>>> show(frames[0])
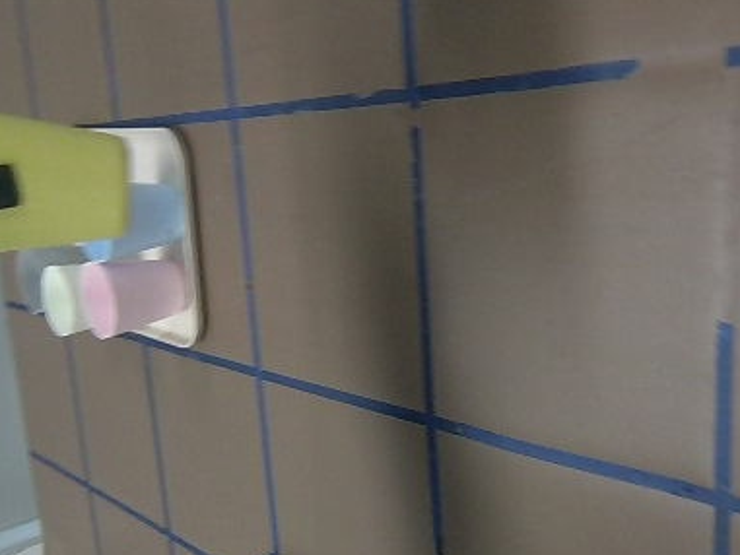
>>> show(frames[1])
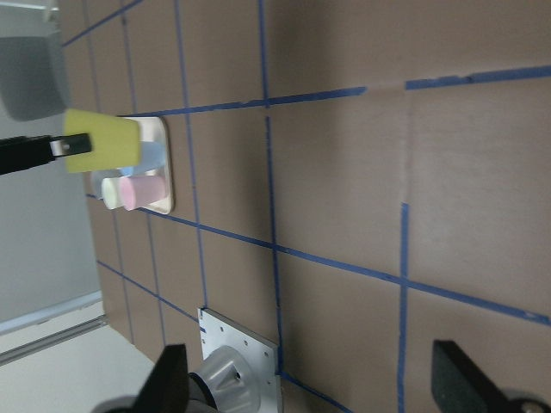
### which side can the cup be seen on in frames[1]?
left

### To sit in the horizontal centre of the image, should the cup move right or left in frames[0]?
right

